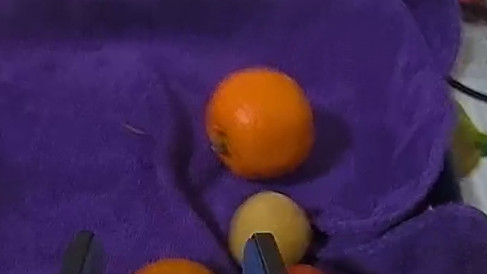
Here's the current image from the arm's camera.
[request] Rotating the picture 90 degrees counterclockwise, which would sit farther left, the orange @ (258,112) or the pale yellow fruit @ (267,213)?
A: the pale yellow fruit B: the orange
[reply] B
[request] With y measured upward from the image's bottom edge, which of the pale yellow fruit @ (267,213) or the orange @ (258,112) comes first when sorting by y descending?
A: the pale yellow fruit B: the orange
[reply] B
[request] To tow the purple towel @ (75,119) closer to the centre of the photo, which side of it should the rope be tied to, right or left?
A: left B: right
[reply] B
